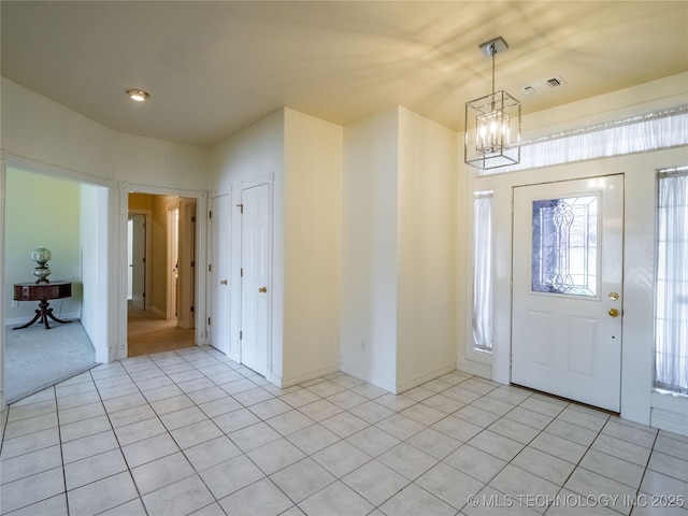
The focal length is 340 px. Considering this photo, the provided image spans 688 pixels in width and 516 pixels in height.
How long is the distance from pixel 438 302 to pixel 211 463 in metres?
2.66

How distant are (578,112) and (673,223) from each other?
1259mm

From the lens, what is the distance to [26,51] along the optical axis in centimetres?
248

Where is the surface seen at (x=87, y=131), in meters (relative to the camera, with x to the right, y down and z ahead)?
(-2.86, -1.41, 3.77)

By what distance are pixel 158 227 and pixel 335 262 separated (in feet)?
16.7

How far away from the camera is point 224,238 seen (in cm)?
455

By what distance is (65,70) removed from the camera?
2754mm

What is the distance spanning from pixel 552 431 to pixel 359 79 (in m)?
3.27

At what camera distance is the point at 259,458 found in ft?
7.54

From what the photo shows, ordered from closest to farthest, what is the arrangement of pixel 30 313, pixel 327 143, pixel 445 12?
pixel 445 12 → pixel 327 143 → pixel 30 313

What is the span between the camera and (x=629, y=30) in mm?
2195

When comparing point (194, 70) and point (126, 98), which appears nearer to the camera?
point (194, 70)

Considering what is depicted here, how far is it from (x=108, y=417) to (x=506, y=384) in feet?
12.4

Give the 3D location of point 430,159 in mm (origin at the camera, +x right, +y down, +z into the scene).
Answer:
(949, -1079, 3709)

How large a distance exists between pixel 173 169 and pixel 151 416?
10.5 feet

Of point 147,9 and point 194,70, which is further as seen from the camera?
point 194,70

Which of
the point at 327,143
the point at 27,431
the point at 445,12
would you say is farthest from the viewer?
the point at 327,143

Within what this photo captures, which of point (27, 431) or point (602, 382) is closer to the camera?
point (27, 431)

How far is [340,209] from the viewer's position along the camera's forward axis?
3908 millimetres

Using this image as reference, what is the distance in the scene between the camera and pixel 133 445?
7.95ft

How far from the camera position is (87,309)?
219 inches

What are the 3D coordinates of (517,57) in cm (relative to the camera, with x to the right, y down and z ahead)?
(129, -149, 251)

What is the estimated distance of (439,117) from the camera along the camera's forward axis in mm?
3637
